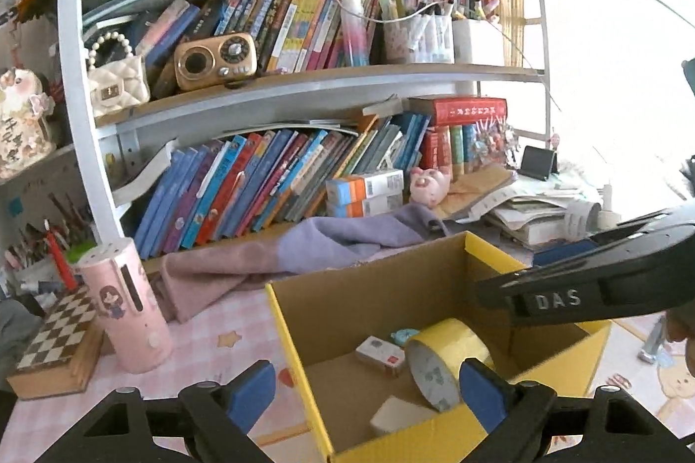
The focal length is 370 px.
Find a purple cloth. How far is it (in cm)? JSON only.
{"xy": [317, 246], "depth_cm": 60.6}
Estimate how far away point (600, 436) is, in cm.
6.4
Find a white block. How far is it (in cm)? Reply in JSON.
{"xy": [399, 415], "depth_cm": 31.0}
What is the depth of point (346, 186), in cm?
66.7
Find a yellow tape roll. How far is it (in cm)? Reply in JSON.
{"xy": [442, 361], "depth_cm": 30.4}
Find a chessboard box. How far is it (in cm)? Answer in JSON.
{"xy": [56, 346], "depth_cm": 39.0}
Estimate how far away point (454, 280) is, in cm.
44.4
